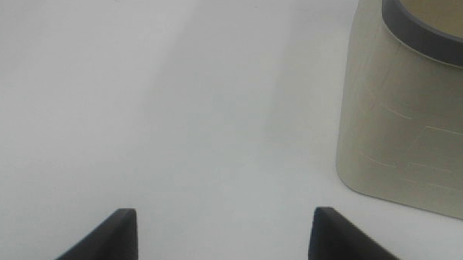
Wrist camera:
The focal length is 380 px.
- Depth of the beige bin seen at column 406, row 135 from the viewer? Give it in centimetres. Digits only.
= 31.9
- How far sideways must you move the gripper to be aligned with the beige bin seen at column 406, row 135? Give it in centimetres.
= right: 15.6
